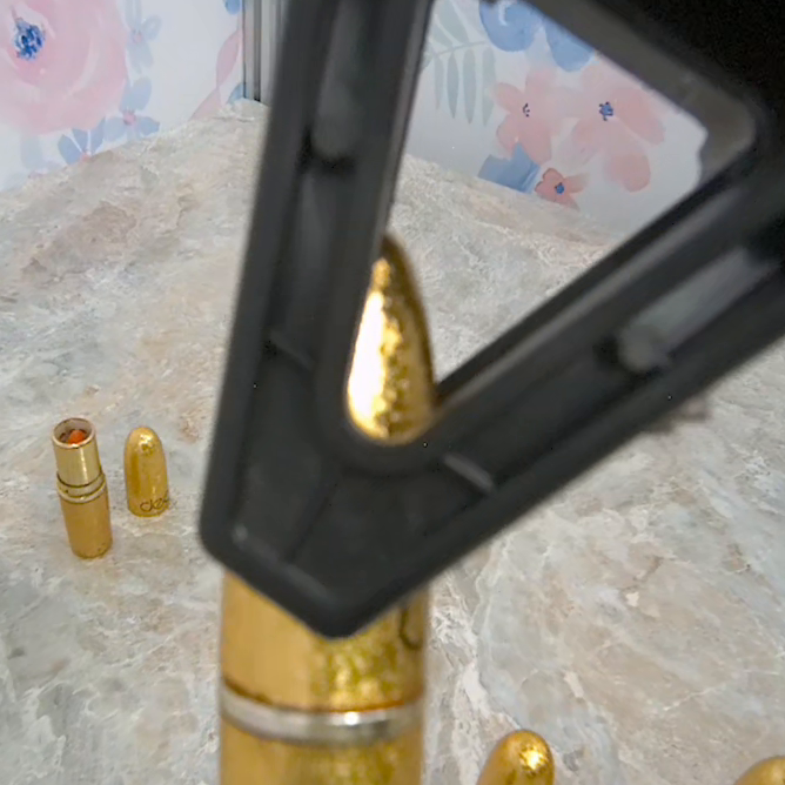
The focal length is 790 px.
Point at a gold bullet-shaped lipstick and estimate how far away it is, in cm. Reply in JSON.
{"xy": [317, 699], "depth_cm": 6.5}
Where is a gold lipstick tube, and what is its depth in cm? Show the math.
Pixel: (82, 484)
Endpoints: (68, 418), (96, 558)
Span in the image = √((96 − 68)² + (558 − 418)²) = 143 px
Real span ≈ 6.0 cm
Depth = focal length × real span / span in the image = 790 × 6.0 / 143 = 33.1 cm
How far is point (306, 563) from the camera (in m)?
0.061
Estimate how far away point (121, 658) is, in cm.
30.6
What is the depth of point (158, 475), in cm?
35.3
